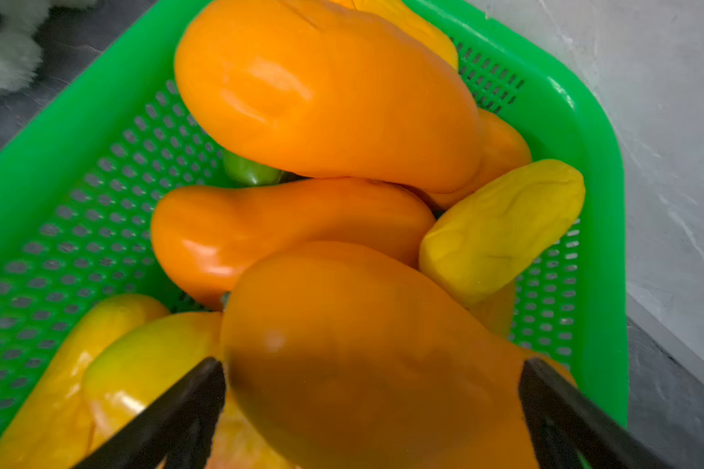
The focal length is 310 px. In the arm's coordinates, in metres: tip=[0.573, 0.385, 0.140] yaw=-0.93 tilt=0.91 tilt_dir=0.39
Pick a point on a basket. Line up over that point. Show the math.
Basket: at (603, 207)
Going straight down, the gripper lands at: (379, 371)
Error right in the picture ≈ 0.134 m
Error up in the picture ≈ 0.073 m
Picture right, in the arm's axes = (cos(yaw), sin(yaw)) = (cos(-0.93), sin(-0.93)) = (0.598, -0.802)
Picture up, in the arm's axes = (-sin(yaw), cos(yaw)) = (0.802, 0.598)
Move = error right × picture right + error up × picture up = 0.134 × (0.598, -0.802) + 0.073 × (0.802, 0.598) = (0.139, -0.064) m
Goal = tip + move = (0.573, 0.385) + (0.139, -0.064) = (0.712, 0.321) m
Distance to move = √(0.139² + (-0.064)²) = 0.153 m
Lined up before the move (within 0.02 m)? 0.153 ≥ 0.02, so no
